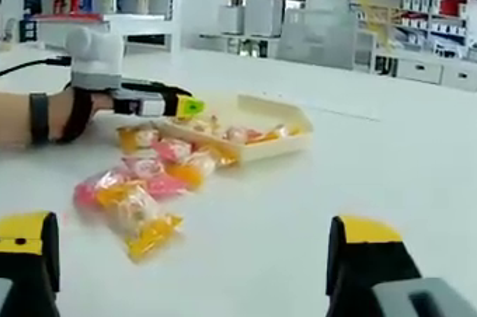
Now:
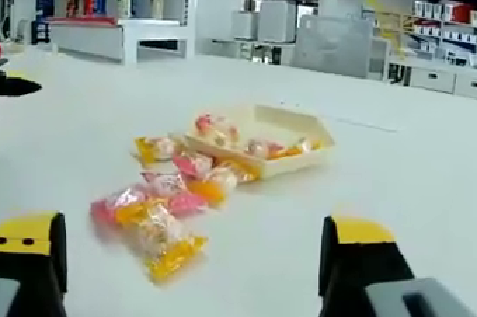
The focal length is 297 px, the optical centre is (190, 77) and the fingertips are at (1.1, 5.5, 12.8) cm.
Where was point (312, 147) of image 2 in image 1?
[290, 133]
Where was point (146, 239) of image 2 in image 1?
[125, 218]
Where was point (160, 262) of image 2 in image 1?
[138, 241]
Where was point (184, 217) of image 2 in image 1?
[163, 199]
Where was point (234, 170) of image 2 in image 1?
[212, 155]
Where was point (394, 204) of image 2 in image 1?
[377, 188]
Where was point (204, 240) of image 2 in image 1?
[180, 219]
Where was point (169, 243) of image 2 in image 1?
[146, 221]
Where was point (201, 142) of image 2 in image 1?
[180, 129]
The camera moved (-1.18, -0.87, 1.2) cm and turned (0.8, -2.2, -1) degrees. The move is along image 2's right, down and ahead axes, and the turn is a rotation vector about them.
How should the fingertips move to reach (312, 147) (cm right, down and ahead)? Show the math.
In image 1: (290, 133)
Lens distortion: too large to triangulate
Estimated depth ≈ 33.5 cm
Right of the camera ≈ 14.8 cm
Down from the camera ≈ 8.6 cm
Offset = (right, down, depth) - fingertips = (14.8, 8.6, 33.5) - (1.1, 5.5, 12.8) = (13.7, 3.1, 20.7) cm
Between the fingers? no
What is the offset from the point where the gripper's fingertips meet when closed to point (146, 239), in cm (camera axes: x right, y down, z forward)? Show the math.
In image 1: (125, 218)
Lens distortion: too large to triangulate
Estimated depth ≈ 19.7 cm
Right of the camera ≈ -3.3 cm
Down from the camera ≈ 12.1 cm
Offset = (right, down, depth) - fingertips = (-3.3, 12.1, 19.7) - (1.1, 5.5, 12.8) = (-4.4, 6.6, 6.9) cm
Between the fingers? no
